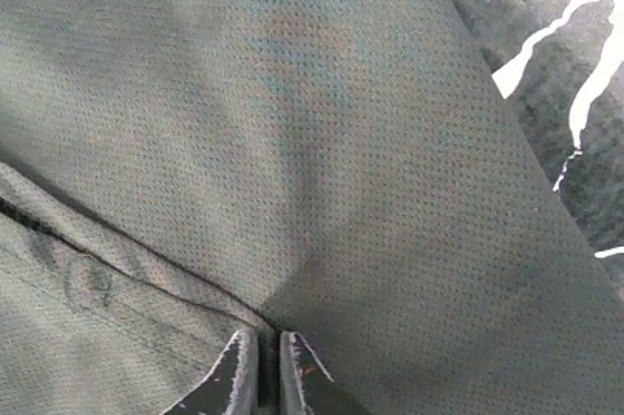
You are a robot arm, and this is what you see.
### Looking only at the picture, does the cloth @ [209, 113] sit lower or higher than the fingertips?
higher

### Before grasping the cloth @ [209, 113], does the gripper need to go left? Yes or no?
yes

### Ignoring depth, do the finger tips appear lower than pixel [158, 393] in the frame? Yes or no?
no

